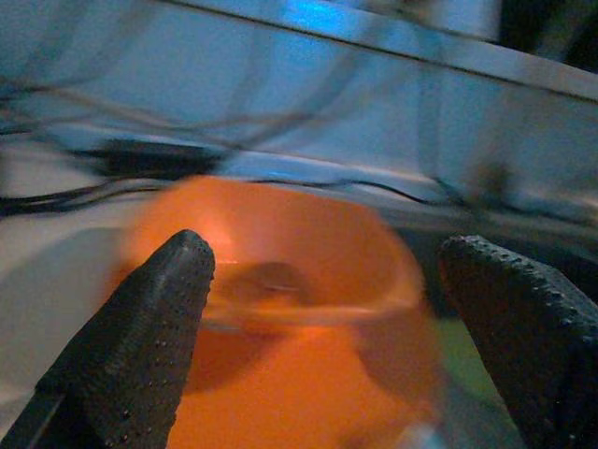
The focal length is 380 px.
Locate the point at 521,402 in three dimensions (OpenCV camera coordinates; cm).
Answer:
(4.1, 3.2, 7.0)

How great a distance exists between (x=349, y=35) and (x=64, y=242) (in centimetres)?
39.8

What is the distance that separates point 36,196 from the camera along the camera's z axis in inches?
13.44

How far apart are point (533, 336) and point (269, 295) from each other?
253 millimetres

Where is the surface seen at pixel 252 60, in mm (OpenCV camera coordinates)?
(-60, -210, 471)

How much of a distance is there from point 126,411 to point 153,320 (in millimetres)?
15

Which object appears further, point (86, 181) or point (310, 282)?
point (86, 181)

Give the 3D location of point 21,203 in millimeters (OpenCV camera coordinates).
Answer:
(-248, -22, 335)

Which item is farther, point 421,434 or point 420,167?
point 420,167

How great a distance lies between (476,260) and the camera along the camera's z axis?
0.294ft

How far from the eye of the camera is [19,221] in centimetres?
32.6

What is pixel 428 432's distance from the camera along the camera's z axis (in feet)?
0.74

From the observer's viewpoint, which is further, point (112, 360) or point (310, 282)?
point (310, 282)

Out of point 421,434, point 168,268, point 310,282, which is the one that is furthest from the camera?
point 310,282

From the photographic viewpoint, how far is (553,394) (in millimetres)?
64

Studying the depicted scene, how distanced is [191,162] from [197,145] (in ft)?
0.12

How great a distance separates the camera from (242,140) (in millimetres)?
518

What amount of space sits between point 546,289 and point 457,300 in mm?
25

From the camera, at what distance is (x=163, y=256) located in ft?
0.28

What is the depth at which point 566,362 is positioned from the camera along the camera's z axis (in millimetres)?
62

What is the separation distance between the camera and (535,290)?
0.07m

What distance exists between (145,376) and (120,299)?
1.5 cm

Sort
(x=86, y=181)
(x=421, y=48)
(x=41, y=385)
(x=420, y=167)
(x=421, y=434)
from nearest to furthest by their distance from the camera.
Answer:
(x=41, y=385), (x=421, y=434), (x=86, y=181), (x=421, y=48), (x=420, y=167)
